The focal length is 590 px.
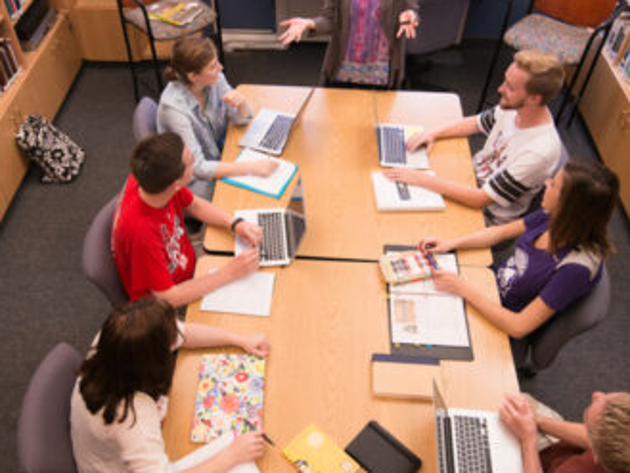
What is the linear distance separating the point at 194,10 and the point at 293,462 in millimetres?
3354

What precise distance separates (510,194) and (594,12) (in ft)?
7.24

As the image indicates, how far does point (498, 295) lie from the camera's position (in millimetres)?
2073

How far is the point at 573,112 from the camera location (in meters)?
4.04

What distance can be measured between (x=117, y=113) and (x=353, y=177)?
241cm

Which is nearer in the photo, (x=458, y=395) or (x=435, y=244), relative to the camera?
(x=458, y=395)

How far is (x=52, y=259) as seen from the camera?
10.8 ft

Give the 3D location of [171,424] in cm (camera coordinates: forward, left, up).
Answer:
(169, 41, -54)

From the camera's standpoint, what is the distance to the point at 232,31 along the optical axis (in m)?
4.86

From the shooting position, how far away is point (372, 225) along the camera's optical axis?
91.2 inches

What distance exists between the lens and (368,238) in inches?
89.0

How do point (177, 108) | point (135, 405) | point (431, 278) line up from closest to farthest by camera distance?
point (135, 405)
point (431, 278)
point (177, 108)

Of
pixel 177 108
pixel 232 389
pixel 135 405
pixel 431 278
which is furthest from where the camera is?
pixel 177 108

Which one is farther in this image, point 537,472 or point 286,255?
point 286,255

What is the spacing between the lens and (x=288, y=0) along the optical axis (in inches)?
181

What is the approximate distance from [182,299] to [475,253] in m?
1.09

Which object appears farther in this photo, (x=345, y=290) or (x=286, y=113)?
(x=286, y=113)

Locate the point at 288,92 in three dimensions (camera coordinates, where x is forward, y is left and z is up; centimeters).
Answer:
(302, 13, 73)

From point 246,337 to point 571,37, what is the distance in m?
3.16

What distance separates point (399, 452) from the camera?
5.34ft

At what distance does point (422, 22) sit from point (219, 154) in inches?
62.6

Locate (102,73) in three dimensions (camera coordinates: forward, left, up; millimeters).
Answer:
(4632, 1625, 1244)

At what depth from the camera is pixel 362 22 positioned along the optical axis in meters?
3.17
